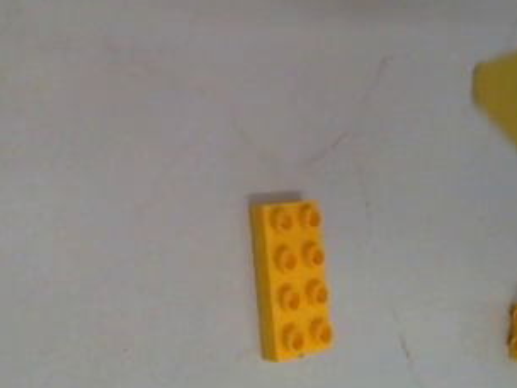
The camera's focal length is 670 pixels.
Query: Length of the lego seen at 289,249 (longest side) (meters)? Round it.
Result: Estimated 0.06 meters.
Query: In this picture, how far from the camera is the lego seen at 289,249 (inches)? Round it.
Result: 11 inches from the camera.
